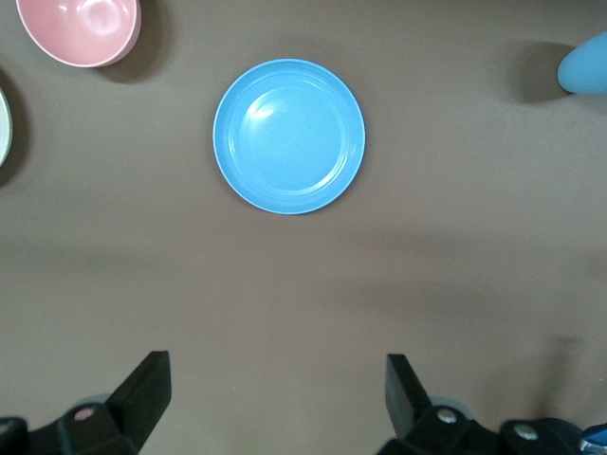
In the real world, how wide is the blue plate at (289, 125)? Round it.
Approx. 0.20 metres
